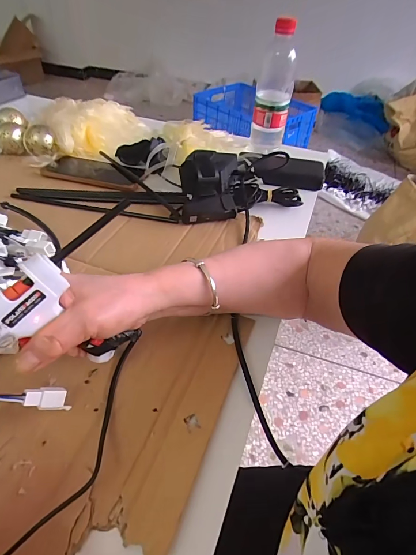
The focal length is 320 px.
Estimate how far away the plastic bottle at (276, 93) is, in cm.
56.8
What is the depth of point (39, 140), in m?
0.57
